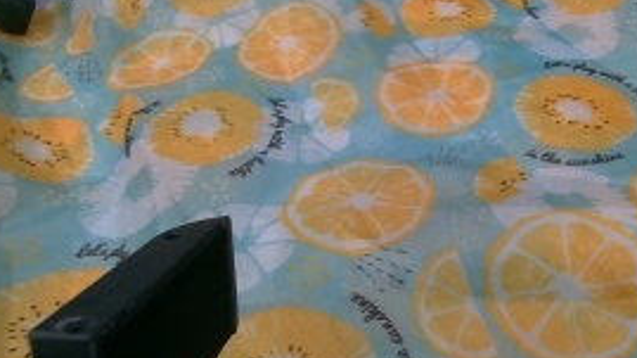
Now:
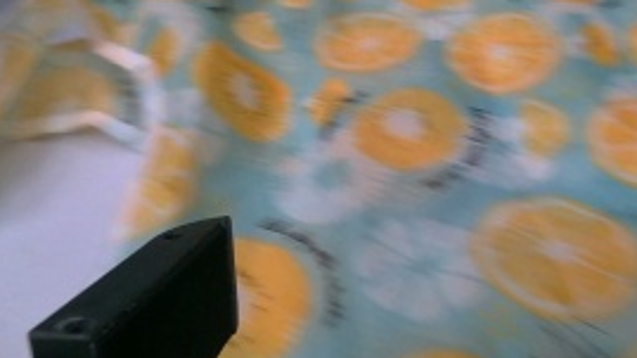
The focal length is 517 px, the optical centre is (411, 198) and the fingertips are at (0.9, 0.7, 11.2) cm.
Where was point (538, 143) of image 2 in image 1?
[334, 116]
